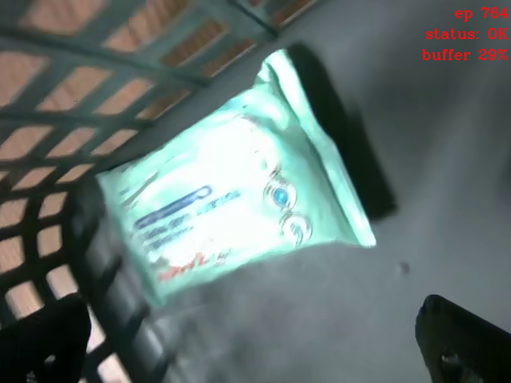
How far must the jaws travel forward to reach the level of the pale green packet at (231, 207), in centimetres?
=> About 6.2 centimetres
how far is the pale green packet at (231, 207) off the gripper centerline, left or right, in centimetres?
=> 0.8 centimetres left
